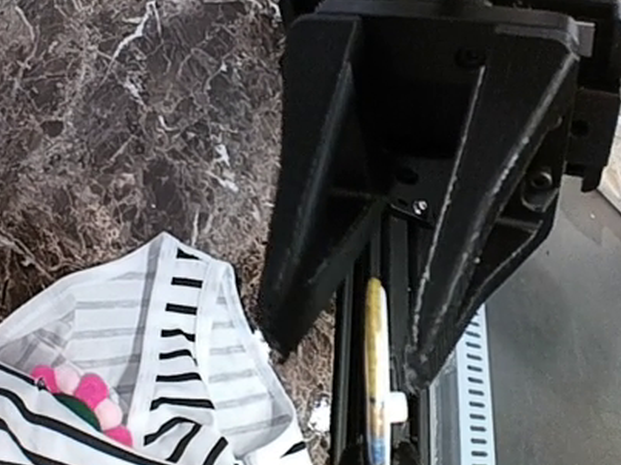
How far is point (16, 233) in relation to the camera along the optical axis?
0.302m

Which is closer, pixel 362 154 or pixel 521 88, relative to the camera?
pixel 521 88

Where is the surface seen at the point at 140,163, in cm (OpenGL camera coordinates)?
(-12.5, 4.8, -37.3)

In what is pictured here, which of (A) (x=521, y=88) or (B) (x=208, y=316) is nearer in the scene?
(A) (x=521, y=88)

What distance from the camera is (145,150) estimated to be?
0.379 meters

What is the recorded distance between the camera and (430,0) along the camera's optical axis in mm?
128

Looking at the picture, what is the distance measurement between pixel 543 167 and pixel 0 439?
0.220 m

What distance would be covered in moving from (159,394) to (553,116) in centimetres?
25.1

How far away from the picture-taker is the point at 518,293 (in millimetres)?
511

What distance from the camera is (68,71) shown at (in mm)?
372

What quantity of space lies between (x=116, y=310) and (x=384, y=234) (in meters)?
0.244

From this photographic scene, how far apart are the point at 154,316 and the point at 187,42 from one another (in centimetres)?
25.8

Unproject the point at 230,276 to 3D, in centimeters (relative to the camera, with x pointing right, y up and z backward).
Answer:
(-5.4, -3.0, -35.4)

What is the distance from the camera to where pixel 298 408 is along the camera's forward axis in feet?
1.130

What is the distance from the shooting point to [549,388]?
46.8 cm

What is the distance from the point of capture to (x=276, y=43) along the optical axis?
0.507m

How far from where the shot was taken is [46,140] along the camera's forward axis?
0.340 m

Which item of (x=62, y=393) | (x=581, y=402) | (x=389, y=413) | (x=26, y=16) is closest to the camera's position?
(x=389, y=413)

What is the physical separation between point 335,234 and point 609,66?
89 millimetres

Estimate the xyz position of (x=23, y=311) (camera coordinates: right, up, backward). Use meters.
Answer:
(-0.155, -0.045, -0.257)

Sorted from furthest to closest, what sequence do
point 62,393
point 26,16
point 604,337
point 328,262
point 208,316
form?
point 604,337 → point 26,16 → point 208,316 → point 62,393 → point 328,262

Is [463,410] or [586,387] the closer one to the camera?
[463,410]

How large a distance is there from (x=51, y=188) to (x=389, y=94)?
0.269 meters
